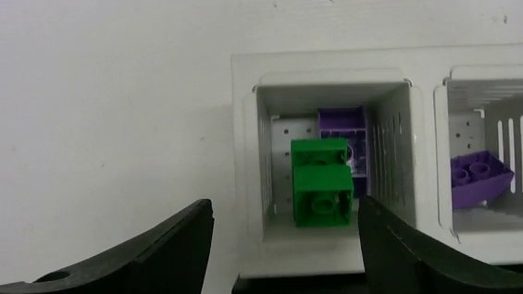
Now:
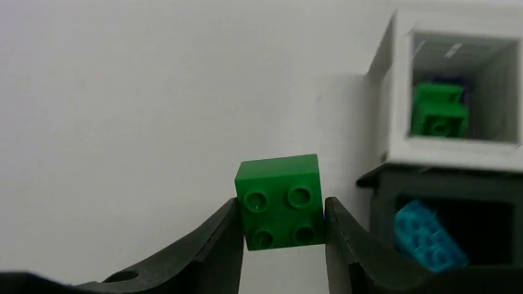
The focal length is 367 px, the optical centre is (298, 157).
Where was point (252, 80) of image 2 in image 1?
[118, 125]
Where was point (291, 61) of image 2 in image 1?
[163, 95]
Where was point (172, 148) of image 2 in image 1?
[32, 221]
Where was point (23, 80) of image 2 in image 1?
out of view
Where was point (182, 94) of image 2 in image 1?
[34, 152]
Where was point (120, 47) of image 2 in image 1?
out of view
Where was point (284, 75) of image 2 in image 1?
[157, 114]
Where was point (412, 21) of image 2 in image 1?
[257, 72]
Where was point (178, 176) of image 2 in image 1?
[44, 254]
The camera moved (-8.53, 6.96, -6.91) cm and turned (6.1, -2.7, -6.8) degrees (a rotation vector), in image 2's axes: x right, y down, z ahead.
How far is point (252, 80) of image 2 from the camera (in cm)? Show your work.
Match in image 1: (118, 125)
Lens distortion: small
With the camera's turn undone = (118, 125) rotated by (-6.1, 2.7, 6.8) degrees = (143, 145)
Shift in x = 143 - 252 = -109 px
Pixels from centre = 143 - 298 = -155 px
Depth = (focal length × move right - pixels from centre × move ahead) / shift = (367 × (-8.53) - (-155) × (-6.91)) / (-109) = (-3130.51 - 1071.05) / (-109) = -4201.56 / (-109) = 38.5 cm
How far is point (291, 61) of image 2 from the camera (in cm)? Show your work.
Match in image 1: (163, 95)
Lens distortion: small
With the camera's turn undone = (163, 95) rotated by (-6.1, 2.7, 6.8) degrees = (190, 121)
Shift in x = 190 - 291 = -101 px
Pixels from centre = 190 - 298 = -108 px
Depth = (focal length × move right - pixels from centre × move ahead) / shift = (367 × (-8.53) - (-108) × (-6.91)) / (-101) = (-3130.51 - 746.28) / (-101) = -3876.79 / (-101) = 38.4 cm
